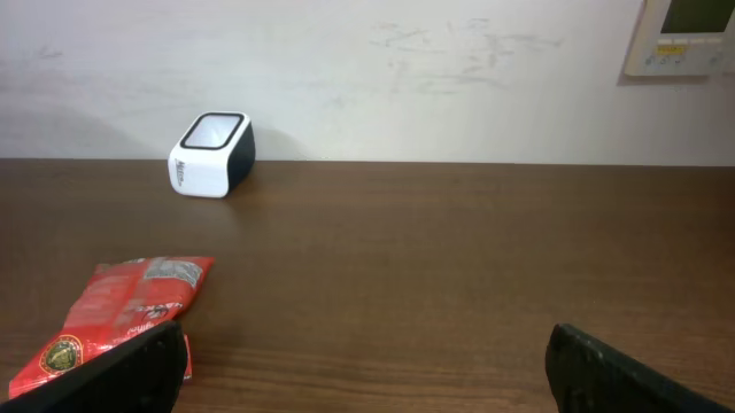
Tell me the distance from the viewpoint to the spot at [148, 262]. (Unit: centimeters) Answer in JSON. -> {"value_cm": 33.7}
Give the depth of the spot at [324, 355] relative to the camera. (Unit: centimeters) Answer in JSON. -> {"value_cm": 29.0}
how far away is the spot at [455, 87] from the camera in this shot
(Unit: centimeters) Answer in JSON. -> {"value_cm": 55.8}
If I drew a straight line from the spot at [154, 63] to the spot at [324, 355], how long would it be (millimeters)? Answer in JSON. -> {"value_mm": 528}
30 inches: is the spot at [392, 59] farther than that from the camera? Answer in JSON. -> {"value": false}
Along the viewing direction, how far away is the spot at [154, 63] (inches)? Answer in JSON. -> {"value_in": 22.5}
